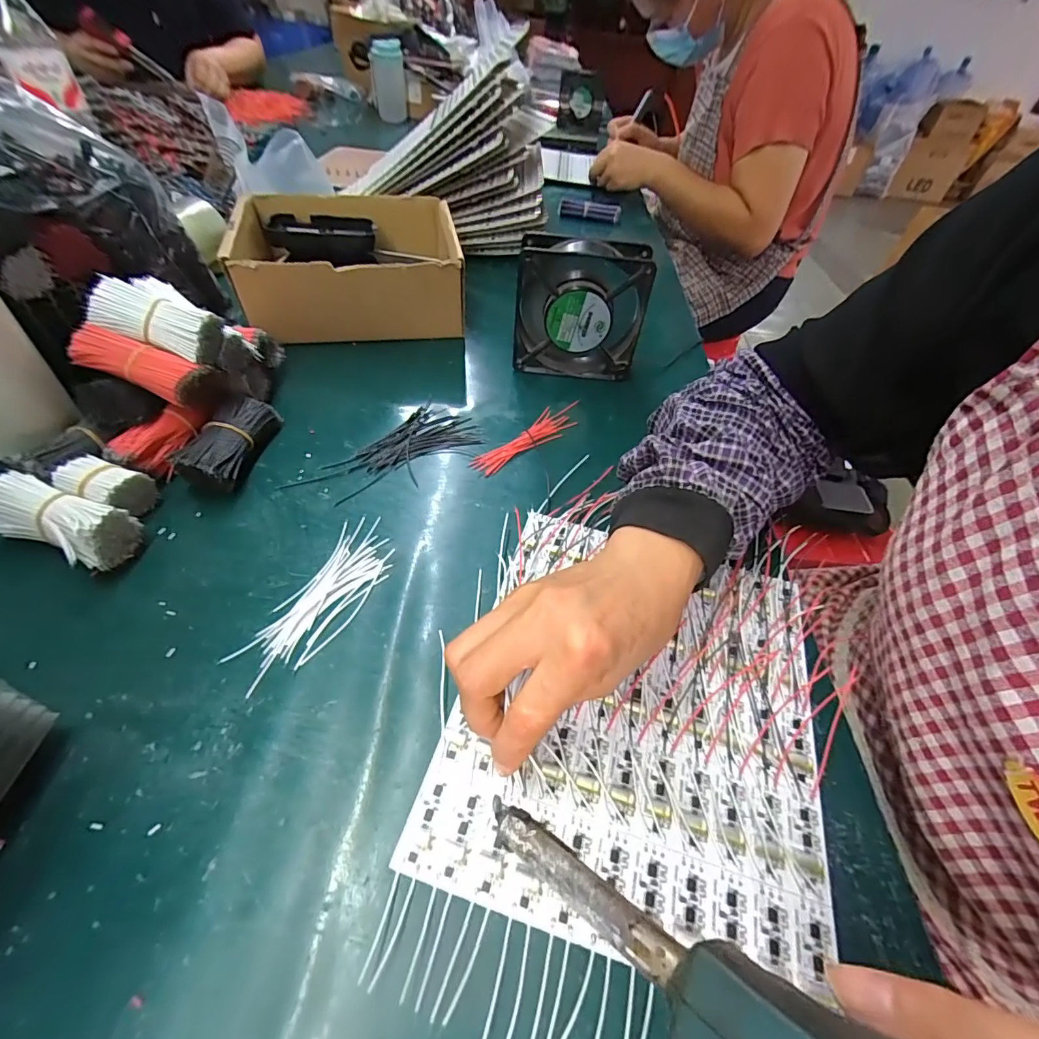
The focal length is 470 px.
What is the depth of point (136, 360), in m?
0.332
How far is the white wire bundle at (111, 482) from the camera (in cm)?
32.9
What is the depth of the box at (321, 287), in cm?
52.8
